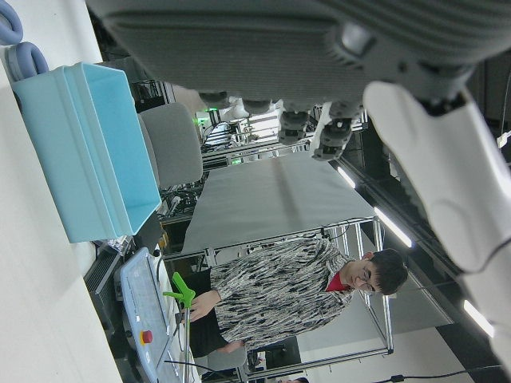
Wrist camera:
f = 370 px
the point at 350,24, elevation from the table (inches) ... 16.5
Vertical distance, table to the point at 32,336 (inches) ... 0.0
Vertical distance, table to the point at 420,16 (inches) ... 17.0
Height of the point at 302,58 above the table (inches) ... 16.1
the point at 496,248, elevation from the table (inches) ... 18.7
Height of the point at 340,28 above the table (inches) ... 16.4
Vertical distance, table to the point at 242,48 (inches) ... 15.6
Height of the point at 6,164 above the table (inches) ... 0.0
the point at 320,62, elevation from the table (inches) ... 16.3
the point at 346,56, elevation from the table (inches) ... 16.5
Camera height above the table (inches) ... 15.6
